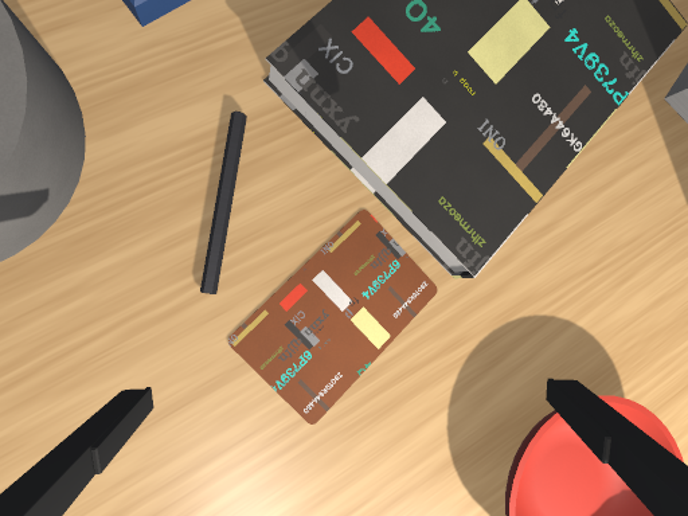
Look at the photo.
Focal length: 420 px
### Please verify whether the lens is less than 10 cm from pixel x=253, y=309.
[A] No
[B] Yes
A

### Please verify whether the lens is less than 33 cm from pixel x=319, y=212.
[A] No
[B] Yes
B

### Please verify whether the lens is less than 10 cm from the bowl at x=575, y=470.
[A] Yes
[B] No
B

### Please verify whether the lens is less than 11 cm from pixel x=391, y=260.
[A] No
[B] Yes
A

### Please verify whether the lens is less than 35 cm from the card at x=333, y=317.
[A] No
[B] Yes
B

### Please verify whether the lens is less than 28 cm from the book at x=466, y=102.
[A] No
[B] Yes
B

